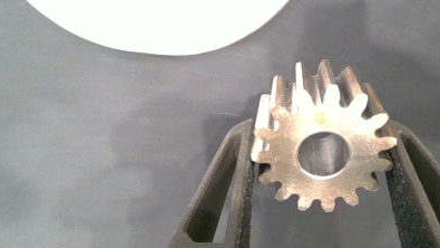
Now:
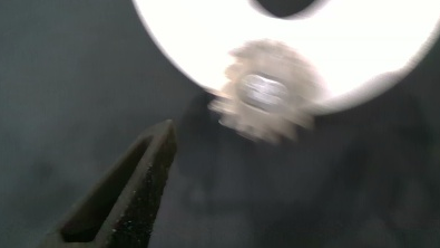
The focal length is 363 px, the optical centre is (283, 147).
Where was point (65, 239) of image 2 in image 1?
on the gripper
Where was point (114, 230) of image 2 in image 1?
on the gripper
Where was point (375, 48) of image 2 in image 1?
out of view
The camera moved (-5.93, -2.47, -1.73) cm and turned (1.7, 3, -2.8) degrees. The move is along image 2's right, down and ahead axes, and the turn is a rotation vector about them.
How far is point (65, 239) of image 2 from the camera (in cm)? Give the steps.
In image 1: it moves with the camera, so can't triangulate
Estimated depth: about 7.7 cm
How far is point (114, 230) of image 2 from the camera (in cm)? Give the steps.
In image 1: it moves with the camera, so can't triangulate
Estimated depth: about 7.8 cm
